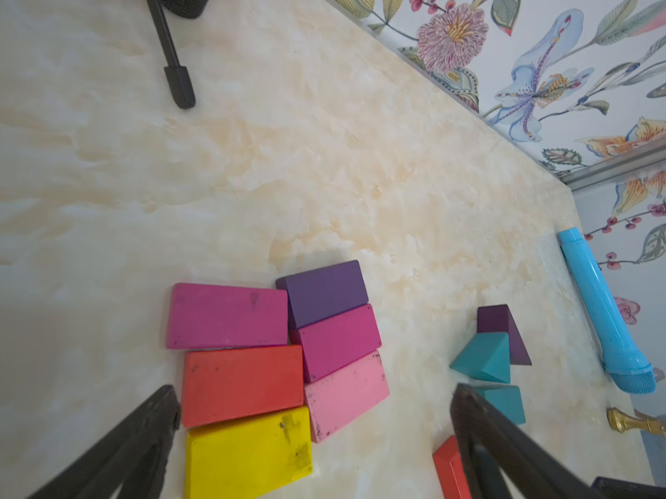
Are you pointing at the yellow brick at column 252, row 454 closely enough that the miss is under 30 mm? Answer: no
To grab the magenta brick at column 219, row 316, do I steer left or right? Answer: left
What about the dark purple triangular block at column 493, row 317, within 200 mm of the jaw tips? Answer: no
Teleop check — nudging the hand 25 mm forward, would it still be short of the magenta brick at column 219, row 316? Answer: yes
Can you see if the teal block at column 483, row 361 is left of the fingertips? Answer: no
